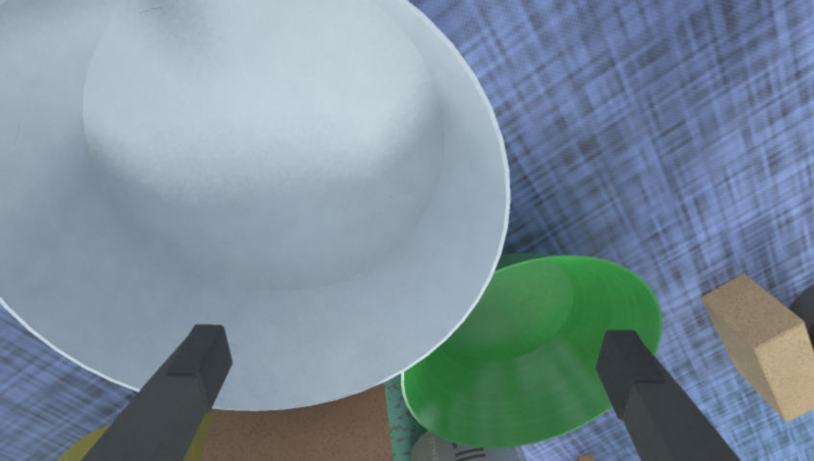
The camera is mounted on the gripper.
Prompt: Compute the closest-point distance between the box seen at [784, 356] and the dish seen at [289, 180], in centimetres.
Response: 15.8

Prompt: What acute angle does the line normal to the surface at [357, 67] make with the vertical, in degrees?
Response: 0

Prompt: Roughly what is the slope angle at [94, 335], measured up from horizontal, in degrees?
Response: 87

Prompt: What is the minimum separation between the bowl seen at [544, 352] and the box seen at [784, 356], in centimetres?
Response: 5.2

